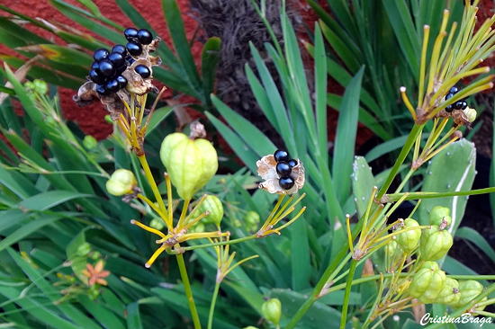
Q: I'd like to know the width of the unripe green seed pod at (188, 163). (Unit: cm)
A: Around 2.5 cm.
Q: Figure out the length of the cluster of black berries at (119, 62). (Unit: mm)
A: Around 35 mm.
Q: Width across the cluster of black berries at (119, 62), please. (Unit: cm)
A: Around 2.4 cm.
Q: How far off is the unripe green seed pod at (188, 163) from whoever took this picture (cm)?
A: Around 20.1 cm.
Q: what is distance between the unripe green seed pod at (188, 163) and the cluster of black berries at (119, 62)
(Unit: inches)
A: Around 2.3 in.
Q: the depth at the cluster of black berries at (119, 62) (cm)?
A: Around 21.9 cm.
